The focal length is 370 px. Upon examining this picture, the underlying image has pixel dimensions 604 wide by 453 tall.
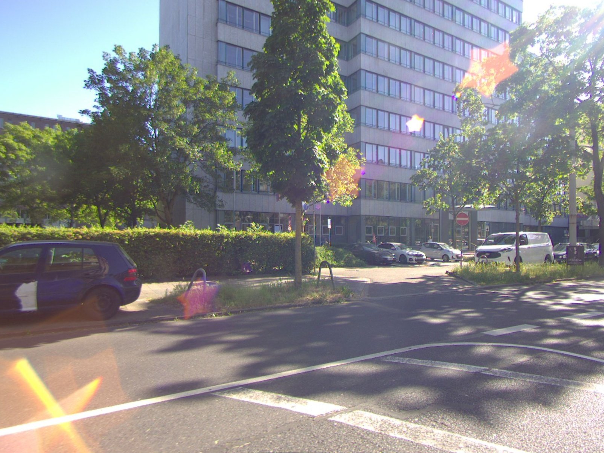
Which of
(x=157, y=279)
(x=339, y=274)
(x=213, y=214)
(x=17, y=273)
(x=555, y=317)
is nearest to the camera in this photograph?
(x=17, y=273)

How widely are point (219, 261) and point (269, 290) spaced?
14.6 ft

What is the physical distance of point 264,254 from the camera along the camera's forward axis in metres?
14.0

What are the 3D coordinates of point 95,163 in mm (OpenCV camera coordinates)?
(-12861, -3762, 22748)

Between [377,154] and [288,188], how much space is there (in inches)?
1346

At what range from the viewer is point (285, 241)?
1460 centimetres

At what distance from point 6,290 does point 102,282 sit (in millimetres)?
1448

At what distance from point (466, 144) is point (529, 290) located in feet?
24.5

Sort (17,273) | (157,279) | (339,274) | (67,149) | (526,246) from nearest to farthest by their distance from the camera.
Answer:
(17,273)
(157,279)
(339,274)
(526,246)
(67,149)

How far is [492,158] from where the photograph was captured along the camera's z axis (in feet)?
58.0

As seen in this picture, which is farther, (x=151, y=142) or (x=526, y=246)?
(x=151, y=142)

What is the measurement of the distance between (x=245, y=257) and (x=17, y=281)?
26.7 feet

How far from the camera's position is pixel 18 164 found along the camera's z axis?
42.7m

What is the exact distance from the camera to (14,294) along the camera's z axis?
6161 mm

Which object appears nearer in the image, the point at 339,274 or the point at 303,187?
the point at 303,187

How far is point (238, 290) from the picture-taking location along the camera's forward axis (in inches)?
352

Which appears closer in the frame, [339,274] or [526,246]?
[339,274]

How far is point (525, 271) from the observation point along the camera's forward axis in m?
15.2

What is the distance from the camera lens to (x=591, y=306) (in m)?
8.18

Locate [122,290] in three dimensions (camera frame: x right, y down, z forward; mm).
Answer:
(-3472, 1181, 7064)

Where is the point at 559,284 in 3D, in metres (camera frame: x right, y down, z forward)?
(8.59, 1.84, 12.70)

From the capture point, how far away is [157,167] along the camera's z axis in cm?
2567

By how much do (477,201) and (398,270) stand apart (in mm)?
23807
